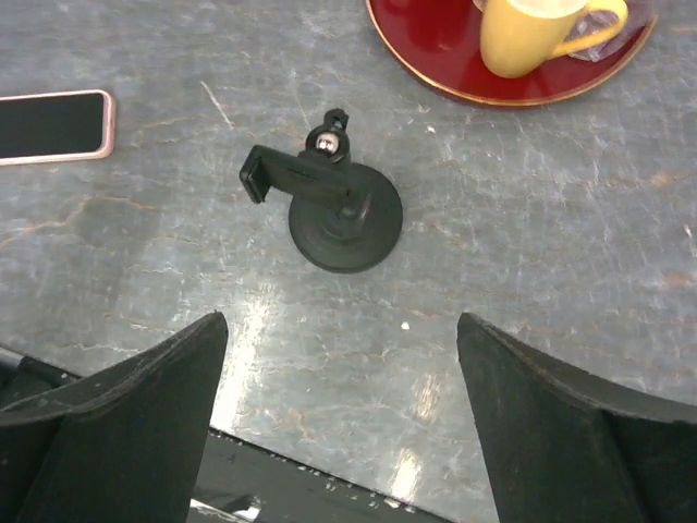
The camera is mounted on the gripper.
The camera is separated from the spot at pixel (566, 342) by 0.395 meters.
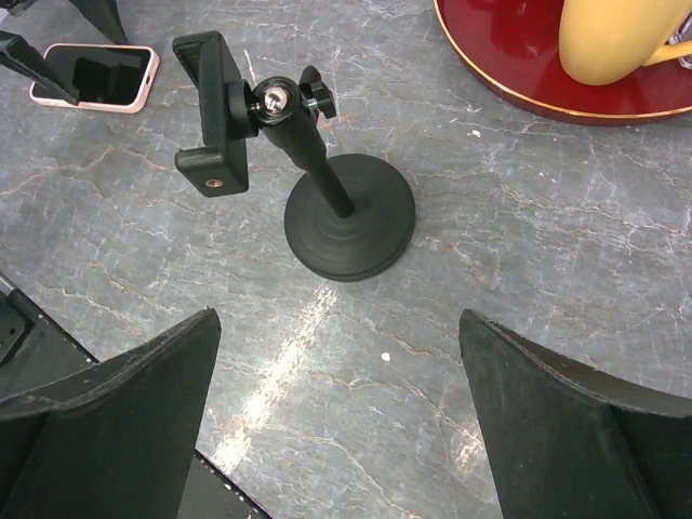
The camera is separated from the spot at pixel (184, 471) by 0.117 meters.
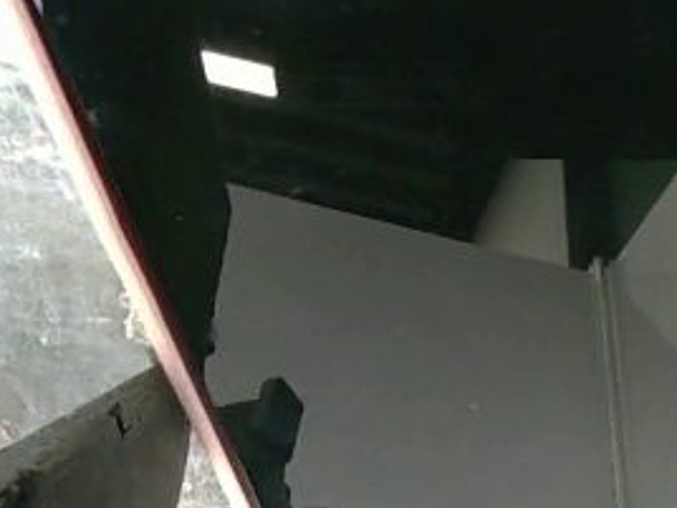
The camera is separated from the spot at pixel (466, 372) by 0.128 meters.
